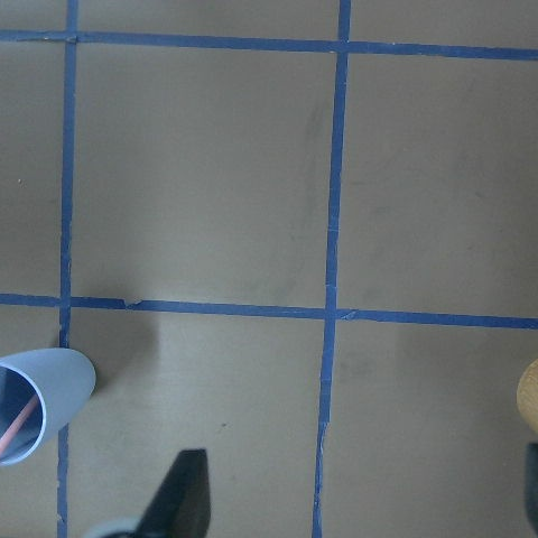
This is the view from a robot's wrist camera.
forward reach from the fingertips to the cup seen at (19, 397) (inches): 11.5
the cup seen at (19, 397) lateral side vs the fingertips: left
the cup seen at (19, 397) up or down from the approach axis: down
